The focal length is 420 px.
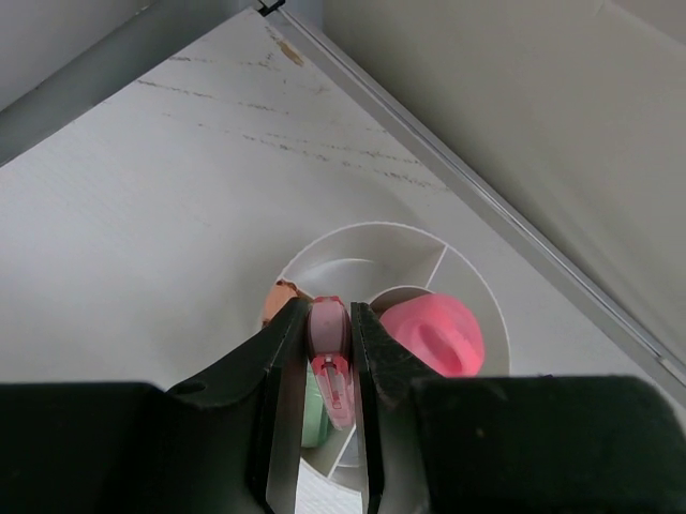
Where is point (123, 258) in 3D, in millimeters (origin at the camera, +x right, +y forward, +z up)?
(-156, 292, 3)

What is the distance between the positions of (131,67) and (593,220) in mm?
465

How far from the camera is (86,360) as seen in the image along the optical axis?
0.270m

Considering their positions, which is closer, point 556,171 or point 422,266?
point 422,266

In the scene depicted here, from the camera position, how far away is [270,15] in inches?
15.93

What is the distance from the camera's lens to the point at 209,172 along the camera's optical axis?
0.326m

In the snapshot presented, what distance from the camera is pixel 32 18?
31.7cm

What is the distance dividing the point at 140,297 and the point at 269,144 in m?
0.156

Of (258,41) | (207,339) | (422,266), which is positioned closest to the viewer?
(422,266)

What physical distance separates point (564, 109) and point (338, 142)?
0.589ft

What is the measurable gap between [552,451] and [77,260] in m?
0.322

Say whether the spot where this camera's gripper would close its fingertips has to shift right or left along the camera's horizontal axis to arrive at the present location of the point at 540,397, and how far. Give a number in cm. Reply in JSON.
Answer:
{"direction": "right", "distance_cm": 2.1}

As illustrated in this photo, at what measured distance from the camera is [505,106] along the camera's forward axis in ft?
1.149

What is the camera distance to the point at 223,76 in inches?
13.85

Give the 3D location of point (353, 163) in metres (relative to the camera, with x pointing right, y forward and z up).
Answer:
(0.006, 0.363, 0.086)

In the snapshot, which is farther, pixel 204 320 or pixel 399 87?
pixel 399 87

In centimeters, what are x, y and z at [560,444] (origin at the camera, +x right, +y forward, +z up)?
(1.6, 3.1, -1.4)

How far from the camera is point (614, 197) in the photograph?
331 millimetres

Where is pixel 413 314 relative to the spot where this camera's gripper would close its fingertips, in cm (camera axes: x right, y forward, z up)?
(3.4, 2.6, -0.5)

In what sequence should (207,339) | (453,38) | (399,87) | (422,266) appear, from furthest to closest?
1. (399,87)
2. (453,38)
3. (207,339)
4. (422,266)

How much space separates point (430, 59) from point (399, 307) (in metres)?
0.286

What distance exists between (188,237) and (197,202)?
0.092 feet

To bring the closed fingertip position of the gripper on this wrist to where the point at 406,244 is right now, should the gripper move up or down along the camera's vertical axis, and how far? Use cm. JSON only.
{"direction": "up", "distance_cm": 2.8}

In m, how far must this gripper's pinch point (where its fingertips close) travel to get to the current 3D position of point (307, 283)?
0.158

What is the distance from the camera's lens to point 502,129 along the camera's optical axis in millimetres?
368

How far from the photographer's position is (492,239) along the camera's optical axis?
38.3 cm
